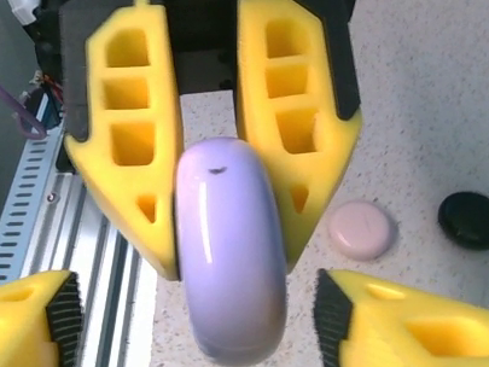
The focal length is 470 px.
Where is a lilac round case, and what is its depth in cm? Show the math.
Pixel: (232, 264)
Edge pixels: (213, 138), (248, 365)
Size in pixels = √((248 - 213)² + (365 - 138)²) = 230 px
Actual size ≈ 4.5 cm
Depth = focal length · actual size / size in pixels = 470 · 4.5 / 230 = 9.2 cm
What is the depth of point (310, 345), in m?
0.35
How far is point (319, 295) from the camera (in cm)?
9.1
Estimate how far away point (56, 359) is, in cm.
7.9
